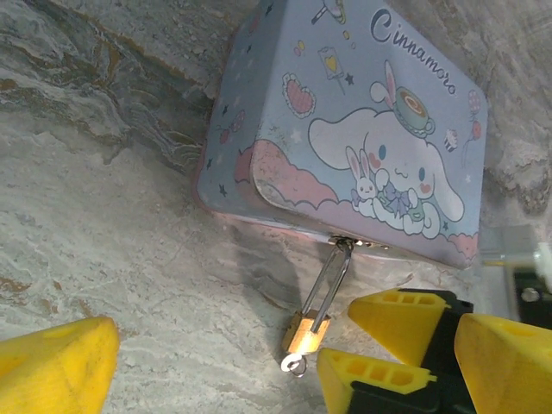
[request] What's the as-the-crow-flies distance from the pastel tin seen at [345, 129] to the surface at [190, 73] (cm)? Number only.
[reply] 10.3
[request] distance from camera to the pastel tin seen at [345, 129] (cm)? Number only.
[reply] 15.8
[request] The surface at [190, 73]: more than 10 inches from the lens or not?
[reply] No
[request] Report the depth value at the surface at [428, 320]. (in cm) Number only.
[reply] 18.9
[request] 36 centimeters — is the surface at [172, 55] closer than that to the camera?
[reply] Yes
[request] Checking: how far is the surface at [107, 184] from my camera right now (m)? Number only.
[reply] 0.173
